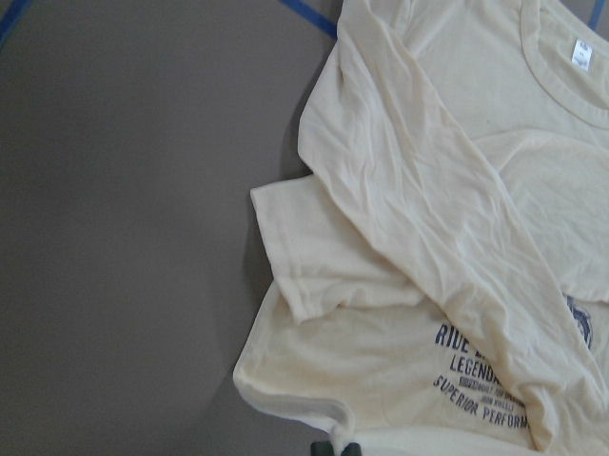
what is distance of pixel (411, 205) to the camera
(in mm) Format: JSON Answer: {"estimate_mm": 335}
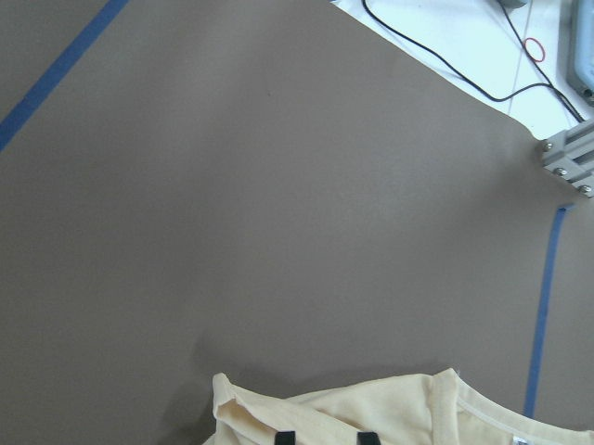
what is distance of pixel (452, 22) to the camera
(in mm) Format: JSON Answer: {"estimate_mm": 594}
